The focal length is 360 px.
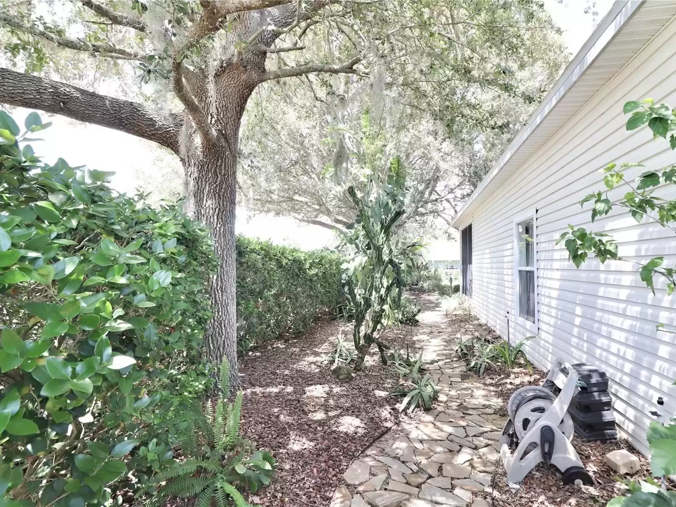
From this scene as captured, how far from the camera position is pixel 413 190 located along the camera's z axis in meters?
13.6

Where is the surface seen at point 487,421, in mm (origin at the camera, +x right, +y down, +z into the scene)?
(1520, 1701, 3598)

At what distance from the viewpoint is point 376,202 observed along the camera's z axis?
16.4ft

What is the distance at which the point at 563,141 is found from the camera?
436 centimetres

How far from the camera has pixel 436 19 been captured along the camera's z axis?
4772 mm

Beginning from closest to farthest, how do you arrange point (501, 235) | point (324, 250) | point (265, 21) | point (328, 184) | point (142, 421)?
point (142, 421) → point (265, 21) → point (501, 235) → point (324, 250) → point (328, 184)

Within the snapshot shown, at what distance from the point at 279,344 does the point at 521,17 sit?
20.4 ft

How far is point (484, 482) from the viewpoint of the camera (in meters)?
2.60

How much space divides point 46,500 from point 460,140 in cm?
617

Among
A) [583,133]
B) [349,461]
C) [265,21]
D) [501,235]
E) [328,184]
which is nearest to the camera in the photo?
[349,461]

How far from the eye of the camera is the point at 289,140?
1380cm

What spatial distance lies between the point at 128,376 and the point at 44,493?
0.38 meters

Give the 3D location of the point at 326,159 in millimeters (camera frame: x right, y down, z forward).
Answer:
(-444, -3691, 14098)

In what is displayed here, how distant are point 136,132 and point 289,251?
136 inches

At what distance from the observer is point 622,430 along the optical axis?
10.1ft

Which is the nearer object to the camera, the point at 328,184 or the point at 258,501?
the point at 258,501

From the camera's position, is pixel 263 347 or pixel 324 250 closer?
pixel 263 347

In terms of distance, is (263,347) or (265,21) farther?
(263,347)

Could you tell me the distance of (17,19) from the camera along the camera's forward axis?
11.0 feet

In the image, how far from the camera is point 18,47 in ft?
13.2

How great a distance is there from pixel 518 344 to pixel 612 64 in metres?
3.53

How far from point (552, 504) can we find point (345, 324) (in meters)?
6.70

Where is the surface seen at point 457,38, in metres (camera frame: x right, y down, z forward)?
(1.64, -2.94, 4.86)
